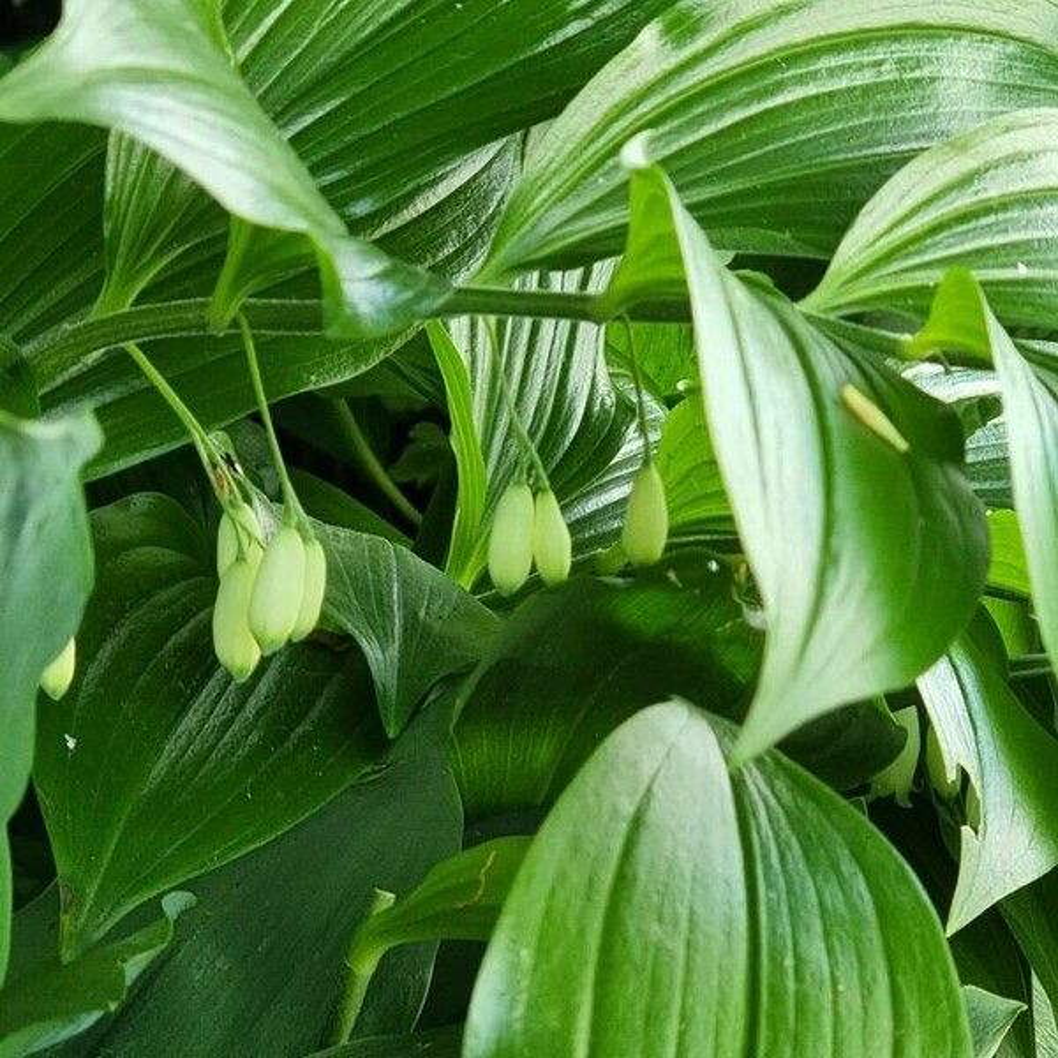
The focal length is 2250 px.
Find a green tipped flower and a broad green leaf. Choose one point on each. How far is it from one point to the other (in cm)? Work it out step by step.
Green tipped flower: at (279, 589), depth ≈ 33.4 cm
Broad green leaf: at (827, 491), depth ≈ 27.5 cm
Offset in the image plane ≈ 7.5 cm
Depth offset = 33.4 − 27.5 = 5.9 cm
Distance = √(offset in the image plane² + depth offset²) = √(7.5² + 5.9²) = 9.5 cm
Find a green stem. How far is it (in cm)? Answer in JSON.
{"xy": [293, 320], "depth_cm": 34.0}
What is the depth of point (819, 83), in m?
0.35
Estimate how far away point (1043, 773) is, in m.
0.40
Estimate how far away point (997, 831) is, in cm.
38.6
